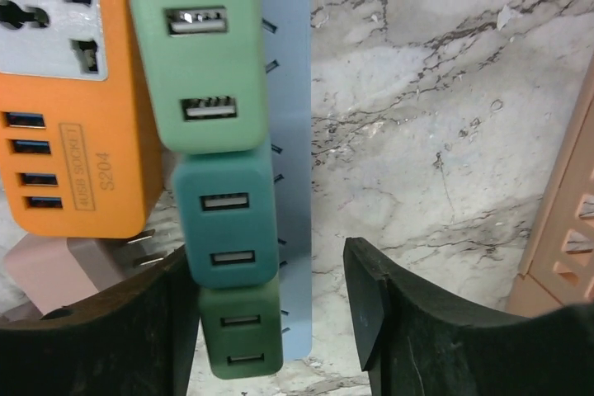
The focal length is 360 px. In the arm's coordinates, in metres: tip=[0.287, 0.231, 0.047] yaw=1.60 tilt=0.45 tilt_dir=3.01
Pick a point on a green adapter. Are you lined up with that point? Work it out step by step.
Green adapter: pixel (200, 35)
Going straight down, the gripper lands at: (277, 244)
Error right in the image ≈ -0.017 m
Error up in the image ≈ 0.080 m
Image right, in the arm's axes = (cos(yaw), sin(yaw)) = (cos(1.60), sin(1.60)) = (-0.029, 1.000)
Image up, in the arm's axes = (-sin(yaw), cos(yaw)) = (-1.000, -0.029)
Move = error right · image right + error up · image up = -0.017 · (-0.029, 1.000) + 0.080 · (-1.000, -0.029) = (-0.080, -0.019) m
New position = tip + move = (0.287, 0.231) + (-0.080, -0.019) = (0.207, 0.212) m
Distance to move = √((-0.080)² + (-0.019)²) = 0.082 m
Lined up (within 0.02 m)? 0.082 ≥ 0.02, so no
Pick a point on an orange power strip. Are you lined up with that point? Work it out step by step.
Orange power strip: pixel (71, 125)
Going straight down, the gripper lands at: (277, 244)
Error right in the image ≈ -0.069 m
Error up in the image ≈ 0.052 m
Image right, in the arm's axes = (cos(yaw), sin(yaw)) = (cos(1.60), sin(1.60)) = (-0.029, 1.000)
Image up, in the arm's axes = (-sin(yaw), cos(yaw)) = (-1.000, -0.029)
Move = error right · image right + error up · image up = -0.069 · (-0.029, 1.000) + 0.052 · (-1.000, -0.029) = (-0.050, -0.071) m
New position = tip + move = (0.287, 0.231) + (-0.050, -0.071) = (0.237, 0.160) m
Distance to move = √((-0.050)² + (-0.071)²) = 0.087 m
Lined up (within 0.02 m)? 0.087 ≥ 0.02, so no
